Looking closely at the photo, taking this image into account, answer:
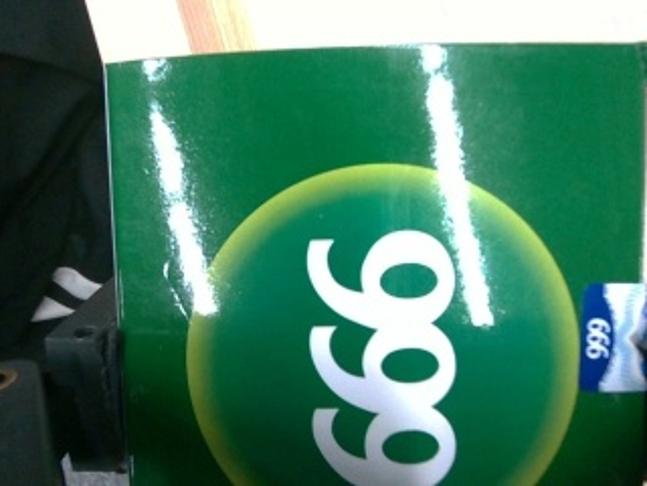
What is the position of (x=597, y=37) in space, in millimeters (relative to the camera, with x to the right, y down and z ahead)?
(143, -107, 229)

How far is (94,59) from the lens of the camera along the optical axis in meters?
0.249

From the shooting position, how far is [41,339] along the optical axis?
0.333 metres

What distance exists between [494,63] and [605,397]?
5.3cm

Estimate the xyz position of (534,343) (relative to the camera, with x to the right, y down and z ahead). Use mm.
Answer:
(31, 15, 66)

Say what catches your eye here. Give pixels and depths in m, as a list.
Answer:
- glossy green box (377, 252): 0.064 m

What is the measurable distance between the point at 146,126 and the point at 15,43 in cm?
21.1

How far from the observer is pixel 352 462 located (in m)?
0.067

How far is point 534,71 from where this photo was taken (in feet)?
0.201

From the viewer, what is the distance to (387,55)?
0.061 meters

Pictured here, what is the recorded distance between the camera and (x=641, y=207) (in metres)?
0.065

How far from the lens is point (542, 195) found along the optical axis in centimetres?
6.3

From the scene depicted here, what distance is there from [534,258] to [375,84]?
0.112 ft

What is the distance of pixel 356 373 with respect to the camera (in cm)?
6.6

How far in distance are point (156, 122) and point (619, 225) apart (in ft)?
0.229
